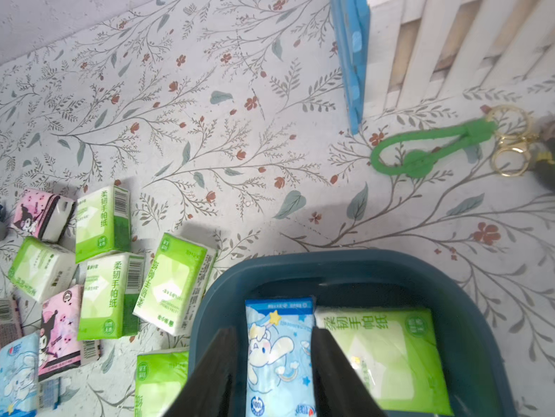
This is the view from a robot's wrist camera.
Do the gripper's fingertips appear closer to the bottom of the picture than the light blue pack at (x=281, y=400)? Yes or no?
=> no
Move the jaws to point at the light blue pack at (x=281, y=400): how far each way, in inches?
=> right 0.2 inches; down 3.4 inches
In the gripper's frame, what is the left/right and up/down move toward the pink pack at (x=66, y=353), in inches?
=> left 7.8 inches; down 5.1 inches
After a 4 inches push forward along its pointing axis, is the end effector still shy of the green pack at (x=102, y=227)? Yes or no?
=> yes
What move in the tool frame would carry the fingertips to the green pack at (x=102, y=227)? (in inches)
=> left 7.3 inches; down 1.7 inches; forward 6.1 inches
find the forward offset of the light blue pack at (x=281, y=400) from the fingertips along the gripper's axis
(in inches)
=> 0.9 inches
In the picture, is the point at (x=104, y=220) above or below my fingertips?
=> above
